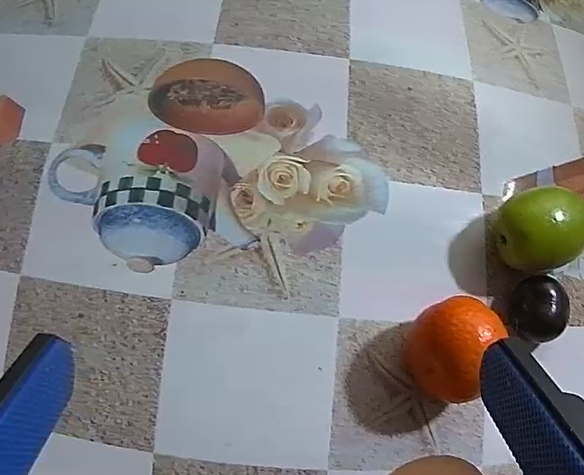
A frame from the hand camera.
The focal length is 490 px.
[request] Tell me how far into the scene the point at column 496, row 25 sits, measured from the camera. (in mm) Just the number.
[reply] 249
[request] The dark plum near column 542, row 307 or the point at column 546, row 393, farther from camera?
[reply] dark plum near column 542, row 307
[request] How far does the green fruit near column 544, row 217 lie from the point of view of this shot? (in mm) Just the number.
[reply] 182
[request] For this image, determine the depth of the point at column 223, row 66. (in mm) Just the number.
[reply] 221
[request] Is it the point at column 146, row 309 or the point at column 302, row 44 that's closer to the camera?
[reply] point at column 146, row 309
